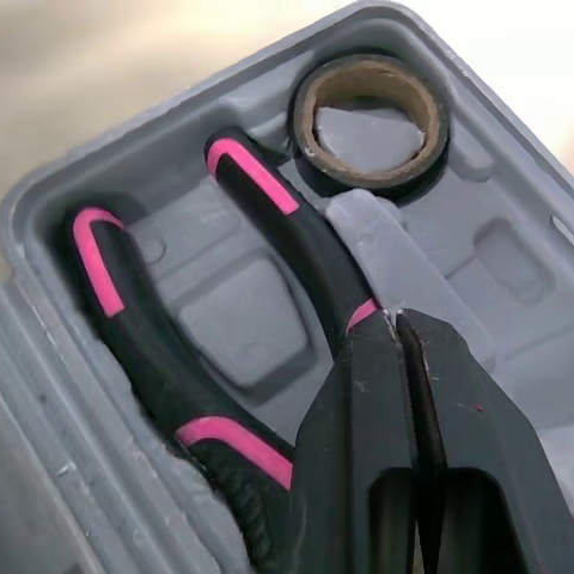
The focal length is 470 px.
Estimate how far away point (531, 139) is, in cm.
11.6
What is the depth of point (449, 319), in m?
0.106
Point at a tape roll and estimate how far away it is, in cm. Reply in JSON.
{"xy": [371, 178], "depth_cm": 11.7}
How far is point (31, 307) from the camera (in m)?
0.094
